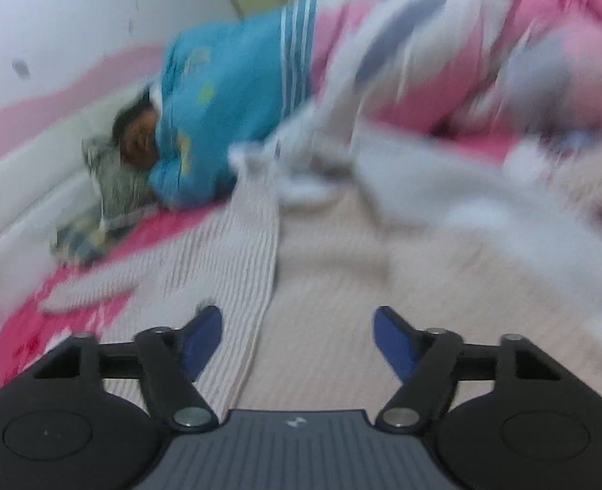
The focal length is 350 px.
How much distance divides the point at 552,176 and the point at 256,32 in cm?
64.1

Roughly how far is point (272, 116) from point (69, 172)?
2.594ft

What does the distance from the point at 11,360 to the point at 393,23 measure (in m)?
1.06

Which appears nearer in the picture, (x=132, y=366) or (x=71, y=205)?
(x=132, y=366)

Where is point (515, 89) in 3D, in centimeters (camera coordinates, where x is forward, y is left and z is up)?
(43.8, -33.2, 24.0)

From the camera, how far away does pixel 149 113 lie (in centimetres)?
89.2

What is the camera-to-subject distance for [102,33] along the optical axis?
1.22 meters

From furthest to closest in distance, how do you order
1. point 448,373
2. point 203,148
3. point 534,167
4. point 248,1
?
1. point 248,1
2. point 203,148
3. point 534,167
4. point 448,373

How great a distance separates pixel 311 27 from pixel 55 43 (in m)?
1.16

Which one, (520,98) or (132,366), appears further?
(520,98)

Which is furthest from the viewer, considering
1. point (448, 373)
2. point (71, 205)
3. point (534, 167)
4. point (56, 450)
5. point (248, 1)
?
point (248, 1)

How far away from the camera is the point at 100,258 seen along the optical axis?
82.0cm

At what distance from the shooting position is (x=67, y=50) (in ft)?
3.50

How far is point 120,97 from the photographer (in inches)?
48.83

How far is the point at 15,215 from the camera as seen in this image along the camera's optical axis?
806mm

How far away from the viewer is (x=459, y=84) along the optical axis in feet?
1.52

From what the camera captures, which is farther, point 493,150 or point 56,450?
point 493,150

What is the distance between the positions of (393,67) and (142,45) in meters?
1.50

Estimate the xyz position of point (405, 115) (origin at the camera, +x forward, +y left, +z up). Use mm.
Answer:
(488, -156, 193)

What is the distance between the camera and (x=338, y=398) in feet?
0.86

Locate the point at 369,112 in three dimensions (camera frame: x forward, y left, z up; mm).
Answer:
(491, -101, 195)

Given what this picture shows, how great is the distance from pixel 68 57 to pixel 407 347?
5.226ft

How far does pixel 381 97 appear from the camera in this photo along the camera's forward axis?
1.578 feet
